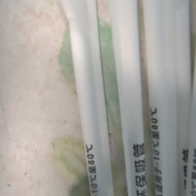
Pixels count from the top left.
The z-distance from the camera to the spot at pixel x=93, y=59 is 85 mm.
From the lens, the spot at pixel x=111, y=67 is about 89 mm away.
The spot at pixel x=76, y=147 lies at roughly 94 mm from the camera.
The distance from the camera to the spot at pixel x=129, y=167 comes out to 97 mm.
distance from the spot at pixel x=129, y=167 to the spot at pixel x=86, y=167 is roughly 22 mm
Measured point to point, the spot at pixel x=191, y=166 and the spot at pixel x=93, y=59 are 70 mm apart.
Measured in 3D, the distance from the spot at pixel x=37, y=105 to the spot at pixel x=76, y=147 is 28 mm.
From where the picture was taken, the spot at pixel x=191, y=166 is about 97 mm away.
